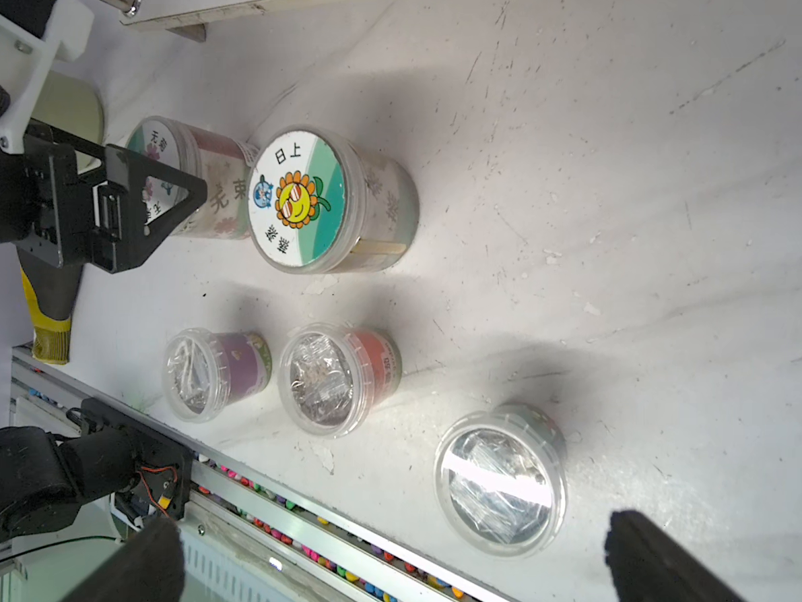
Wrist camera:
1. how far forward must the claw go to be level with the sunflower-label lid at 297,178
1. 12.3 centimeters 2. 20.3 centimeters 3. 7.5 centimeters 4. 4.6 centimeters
2
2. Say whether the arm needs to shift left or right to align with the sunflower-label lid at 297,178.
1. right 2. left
2
